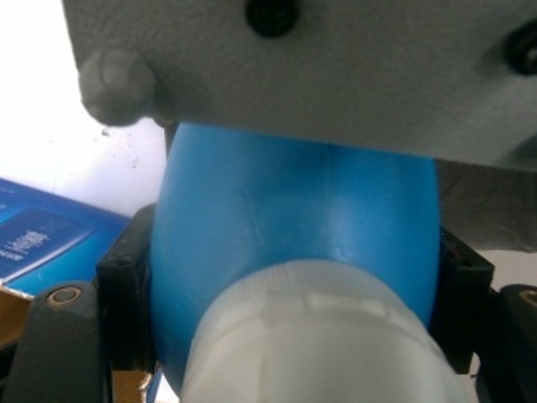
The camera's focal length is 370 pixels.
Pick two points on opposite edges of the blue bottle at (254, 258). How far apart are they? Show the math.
True size ≈ 6.2 cm
Edge pixels: (151, 258), (437, 258)
Size in pixels = 437 - 151 = 286 px
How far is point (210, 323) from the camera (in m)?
0.058
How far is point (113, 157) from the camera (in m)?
0.365
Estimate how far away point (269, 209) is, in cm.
6.8
